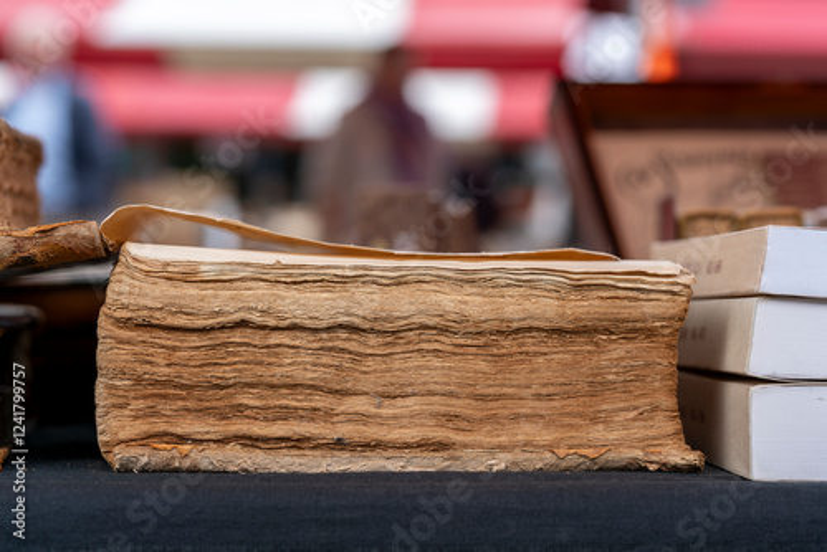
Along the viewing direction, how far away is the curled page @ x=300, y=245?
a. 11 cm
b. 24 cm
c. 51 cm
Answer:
c
